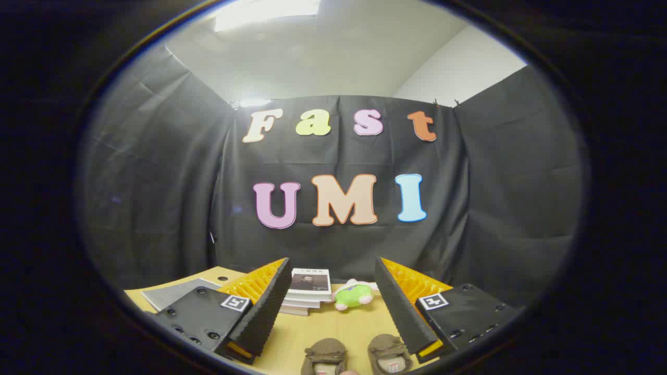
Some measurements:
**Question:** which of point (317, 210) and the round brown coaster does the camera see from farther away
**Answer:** I don't see the round brown coaster anywhere in the frame.

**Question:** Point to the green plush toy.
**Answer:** (352, 295)

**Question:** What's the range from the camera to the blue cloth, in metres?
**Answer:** The camera can't see the blue cloth from here.

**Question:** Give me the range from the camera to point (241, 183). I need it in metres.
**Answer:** approx. 1.021 metres

